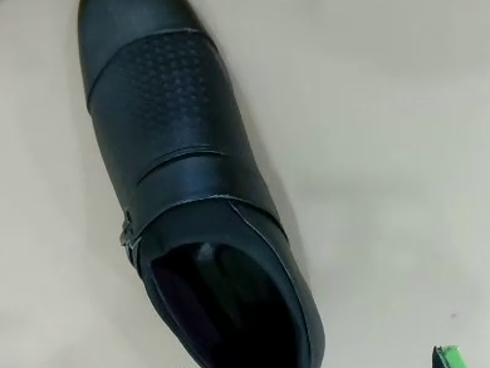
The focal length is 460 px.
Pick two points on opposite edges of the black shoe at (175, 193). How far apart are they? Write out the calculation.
True size ~ 6.8 cm
Edges: (125, 213), (255, 164)
Size in the image = sqrt((255 - 125)**2 + (213 - 164)**2) = 139 px
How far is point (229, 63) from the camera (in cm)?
26.4
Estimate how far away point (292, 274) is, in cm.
21.7
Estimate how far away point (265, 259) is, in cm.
20.0
